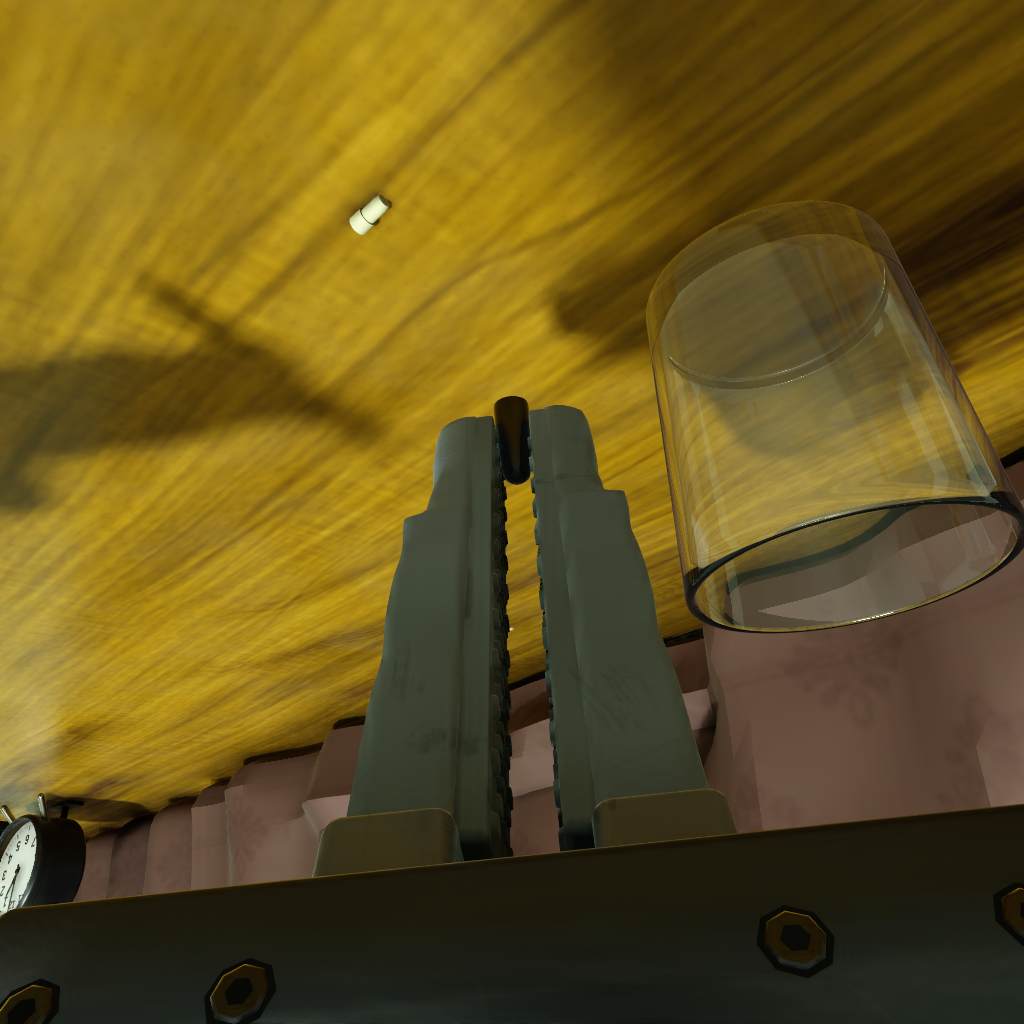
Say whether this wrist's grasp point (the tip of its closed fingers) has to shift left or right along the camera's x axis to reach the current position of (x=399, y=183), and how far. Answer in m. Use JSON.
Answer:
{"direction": "left", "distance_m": 0.028}

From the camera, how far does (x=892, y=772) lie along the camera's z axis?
35.3 cm

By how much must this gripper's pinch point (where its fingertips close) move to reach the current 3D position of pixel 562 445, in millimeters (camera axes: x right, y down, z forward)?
(8, 1, -22)

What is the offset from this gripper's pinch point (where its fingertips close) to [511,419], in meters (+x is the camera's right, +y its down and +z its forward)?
(-0.001, -0.006, -0.005)

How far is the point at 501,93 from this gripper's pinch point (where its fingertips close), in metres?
0.079

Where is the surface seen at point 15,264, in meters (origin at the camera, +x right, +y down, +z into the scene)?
(-0.126, -0.063, 0.210)

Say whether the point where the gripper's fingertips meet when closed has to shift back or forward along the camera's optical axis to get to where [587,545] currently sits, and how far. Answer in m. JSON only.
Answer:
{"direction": "back", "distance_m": 0.052}

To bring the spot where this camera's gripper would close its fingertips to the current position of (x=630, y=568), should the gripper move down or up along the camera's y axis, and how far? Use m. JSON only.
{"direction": "down", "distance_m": 0.020}

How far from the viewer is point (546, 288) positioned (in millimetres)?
235

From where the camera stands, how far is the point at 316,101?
17.8 centimetres

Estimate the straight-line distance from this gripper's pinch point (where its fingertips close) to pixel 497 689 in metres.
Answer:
0.076

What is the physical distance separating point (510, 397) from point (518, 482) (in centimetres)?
1.8

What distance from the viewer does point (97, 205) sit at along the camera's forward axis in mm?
196

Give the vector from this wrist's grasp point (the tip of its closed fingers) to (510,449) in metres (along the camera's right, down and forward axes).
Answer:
(-0.001, 0.001, -0.007)

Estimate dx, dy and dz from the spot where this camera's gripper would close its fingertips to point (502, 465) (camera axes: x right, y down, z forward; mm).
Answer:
(-3, 4, -7)

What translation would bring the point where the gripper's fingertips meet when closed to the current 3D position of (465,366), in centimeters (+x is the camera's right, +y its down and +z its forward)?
(-1.6, -3.4, 9.6)

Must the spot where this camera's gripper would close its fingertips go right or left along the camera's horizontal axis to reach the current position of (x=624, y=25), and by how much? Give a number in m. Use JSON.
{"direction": "right", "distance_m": 0.022}

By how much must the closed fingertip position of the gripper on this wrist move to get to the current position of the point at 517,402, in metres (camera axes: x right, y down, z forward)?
(0.000, -0.009, -0.003)
